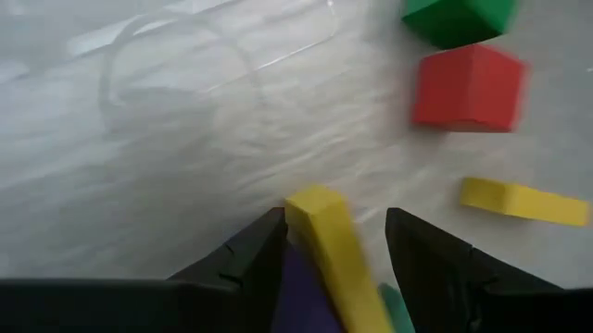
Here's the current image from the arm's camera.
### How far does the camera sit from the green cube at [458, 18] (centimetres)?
11.8 centimetres.

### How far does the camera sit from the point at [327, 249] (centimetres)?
10.9 centimetres.

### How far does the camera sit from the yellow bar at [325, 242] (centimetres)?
10.8 centimetres.

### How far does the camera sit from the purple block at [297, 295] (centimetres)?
11.4 centimetres.

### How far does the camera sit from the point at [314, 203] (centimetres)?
11.0 centimetres.

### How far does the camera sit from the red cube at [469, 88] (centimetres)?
11.7 centimetres.

